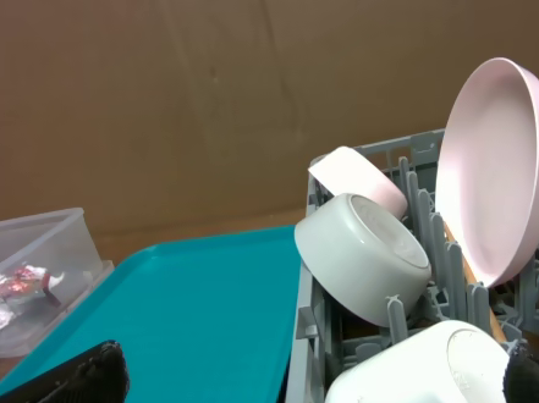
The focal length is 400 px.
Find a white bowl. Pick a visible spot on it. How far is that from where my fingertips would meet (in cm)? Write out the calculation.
Where the fingertips would meet: pixel (313, 363), depth ≈ 9.5 cm
White bowl: pixel (362, 252), depth ≈ 27.2 cm
Forward = object depth − fingertip depth = 27.2 − 9.5 = 17.7 cm
Right of the fingertips ≈ 3.3 cm
Down from the fingertips ≈ -1.2 cm
Total distance = √(forward² + right² + down²) = √(17.7² + 3.3² + (-1.2)²) = 18.0 cm
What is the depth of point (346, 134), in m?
0.60
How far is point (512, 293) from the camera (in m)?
0.34
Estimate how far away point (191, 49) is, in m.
0.58
